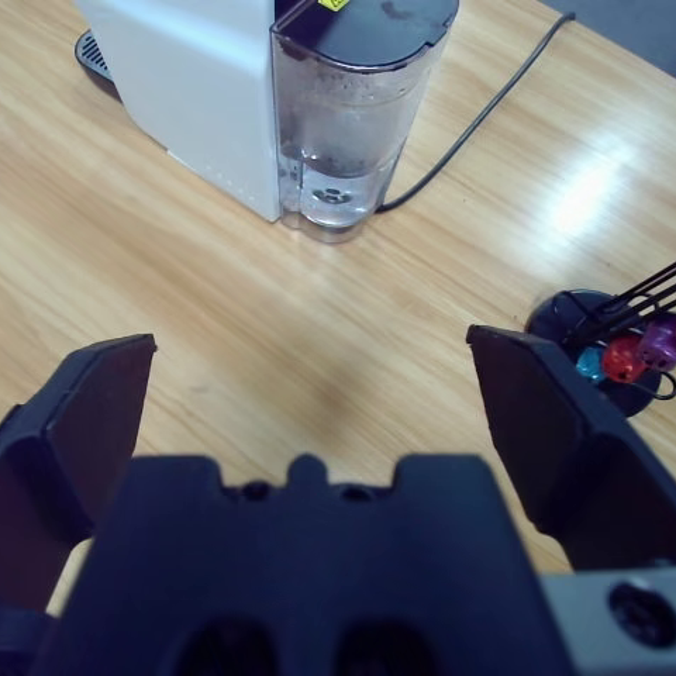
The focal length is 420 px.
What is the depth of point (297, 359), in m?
0.342
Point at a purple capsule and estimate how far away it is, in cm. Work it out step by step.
Position in the image: (662, 351)
Opposite edges: (653, 321), (670, 369)
Size in pixels = sqrt((670 - 653)^2 + (369 - 321)^2) = 51 px
Actual size: about 3.0 cm
Distance from the camera = focal length * actual size / size in pixels = 420 * 3.0 / 51 = 24.7 cm
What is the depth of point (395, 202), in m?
0.382
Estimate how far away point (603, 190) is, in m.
0.398
